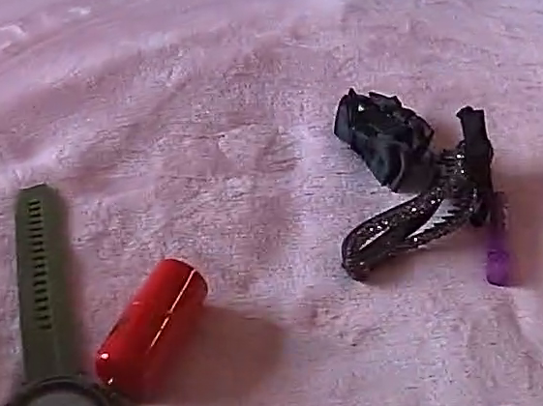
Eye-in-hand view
Prompt: After a vertical flip (top swapped with bottom), which half of the image would the red tube be in, left or right?
Response: Left.

Prompt: If a crop mistakenly cut the red tube out of the photo, which half was kept, right or left?
Response: Right.

